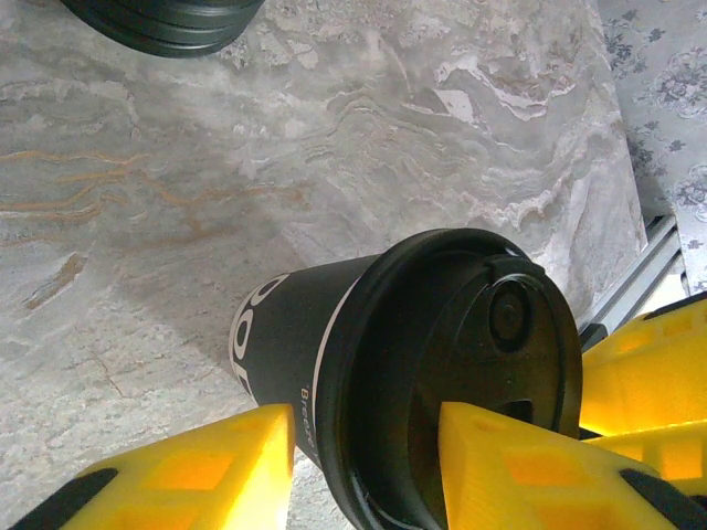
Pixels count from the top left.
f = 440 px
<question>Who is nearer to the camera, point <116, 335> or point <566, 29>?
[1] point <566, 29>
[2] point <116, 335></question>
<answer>2</answer>
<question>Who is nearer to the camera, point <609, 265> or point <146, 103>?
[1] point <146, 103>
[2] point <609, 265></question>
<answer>1</answer>
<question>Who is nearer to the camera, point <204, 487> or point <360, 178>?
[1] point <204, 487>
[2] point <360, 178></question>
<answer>1</answer>
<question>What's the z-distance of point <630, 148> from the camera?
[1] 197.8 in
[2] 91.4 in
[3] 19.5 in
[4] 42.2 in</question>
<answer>3</answer>
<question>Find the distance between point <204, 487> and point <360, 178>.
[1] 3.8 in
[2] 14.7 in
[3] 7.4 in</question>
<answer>3</answer>
